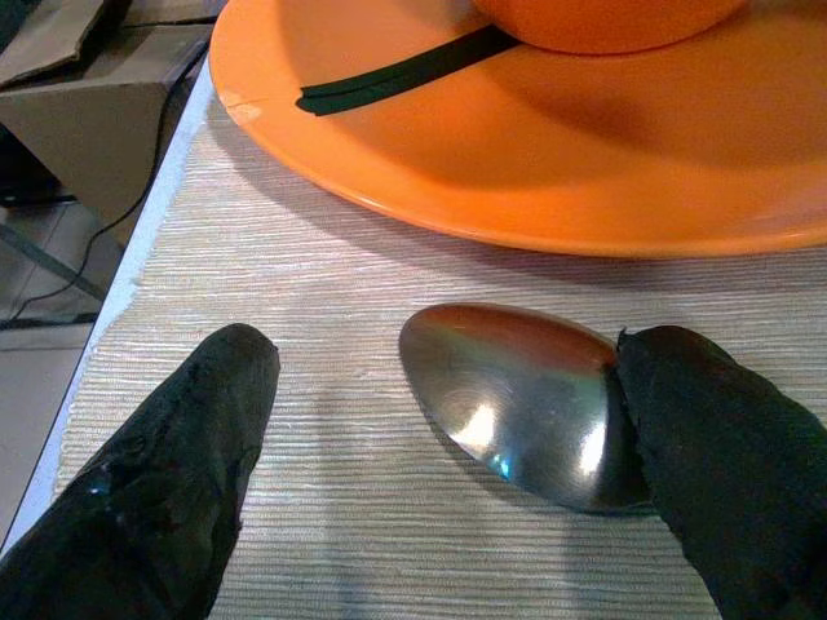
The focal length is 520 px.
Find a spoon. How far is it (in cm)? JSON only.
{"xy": [518, 384], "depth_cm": 10.5}
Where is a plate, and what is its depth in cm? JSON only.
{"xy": [685, 149], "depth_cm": 13.5}
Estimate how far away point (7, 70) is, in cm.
60.0
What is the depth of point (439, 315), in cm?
12.2
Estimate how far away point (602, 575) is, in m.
0.095
